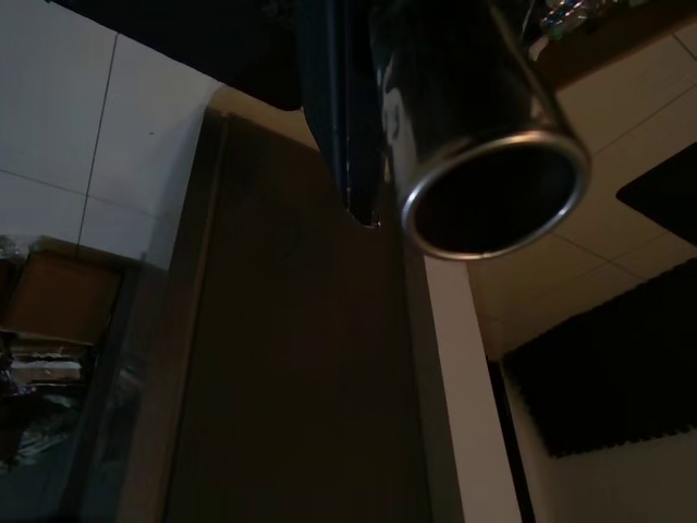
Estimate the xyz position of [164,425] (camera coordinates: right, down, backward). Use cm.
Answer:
(-24.1, 20.9, -56.7)

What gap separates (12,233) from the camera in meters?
1.176

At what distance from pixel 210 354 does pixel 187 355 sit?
1.36 inches

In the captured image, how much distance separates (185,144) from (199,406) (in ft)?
2.030

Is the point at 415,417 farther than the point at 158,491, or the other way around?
the point at 415,417

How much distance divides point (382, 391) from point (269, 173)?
49.6 centimetres

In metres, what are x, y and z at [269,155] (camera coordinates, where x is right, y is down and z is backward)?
(-0.165, -0.244, -0.919)

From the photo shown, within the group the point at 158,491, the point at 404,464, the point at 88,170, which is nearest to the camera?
the point at 158,491

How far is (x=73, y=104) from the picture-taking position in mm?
871

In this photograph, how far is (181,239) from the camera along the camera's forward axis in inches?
28.19

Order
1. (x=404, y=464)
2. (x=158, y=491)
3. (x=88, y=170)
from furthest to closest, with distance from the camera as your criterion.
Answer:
(x=88, y=170)
(x=404, y=464)
(x=158, y=491)

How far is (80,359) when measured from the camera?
1.163 meters

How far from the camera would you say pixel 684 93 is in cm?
92.4

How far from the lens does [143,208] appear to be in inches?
44.59

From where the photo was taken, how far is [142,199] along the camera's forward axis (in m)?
1.105

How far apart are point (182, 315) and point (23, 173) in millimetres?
689

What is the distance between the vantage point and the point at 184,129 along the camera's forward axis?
36.83 inches

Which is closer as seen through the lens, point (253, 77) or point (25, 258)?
point (253, 77)

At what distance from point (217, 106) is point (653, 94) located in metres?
0.949

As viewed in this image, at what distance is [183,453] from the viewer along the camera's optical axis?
1.849ft

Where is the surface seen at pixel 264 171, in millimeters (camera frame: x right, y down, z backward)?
(-170, -201, -887)

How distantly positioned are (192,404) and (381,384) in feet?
1.188

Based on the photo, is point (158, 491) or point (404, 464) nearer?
point (158, 491)
